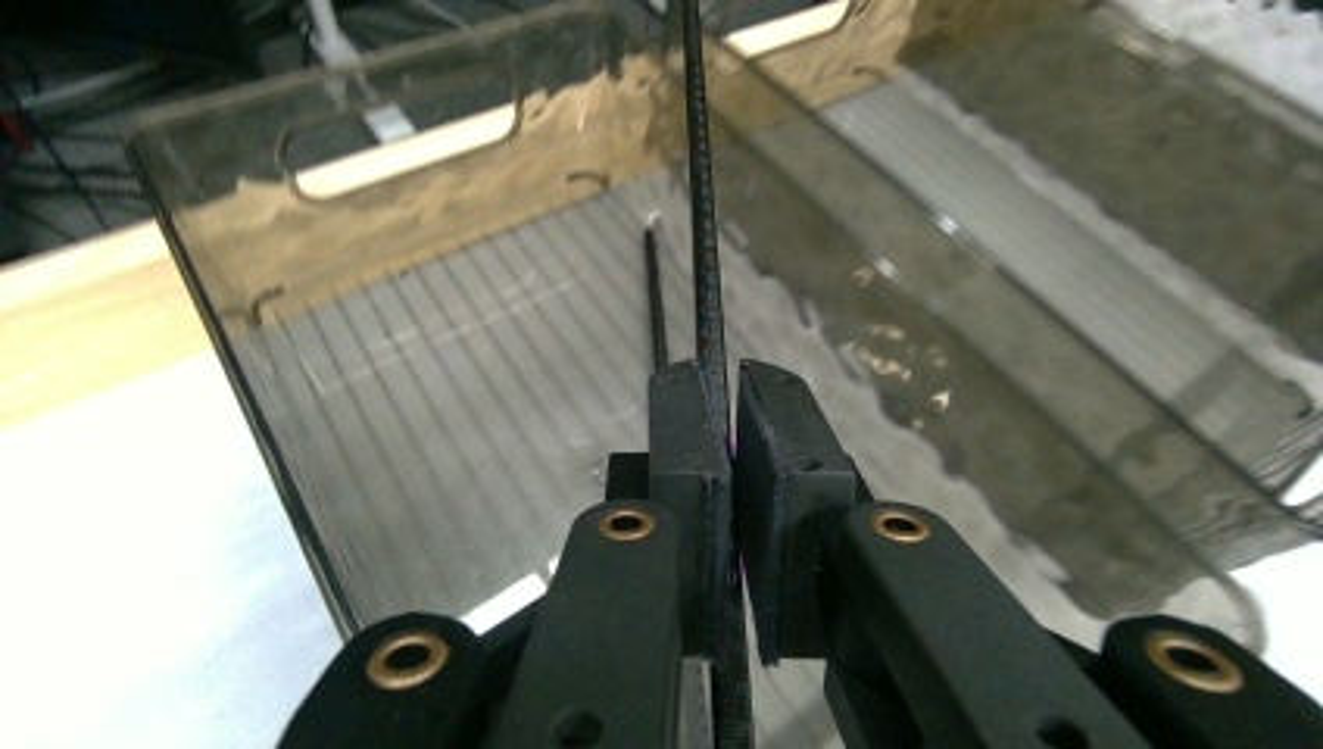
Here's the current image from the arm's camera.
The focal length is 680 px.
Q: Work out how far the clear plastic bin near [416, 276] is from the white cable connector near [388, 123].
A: 56 mm
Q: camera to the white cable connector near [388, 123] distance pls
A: 231 mm
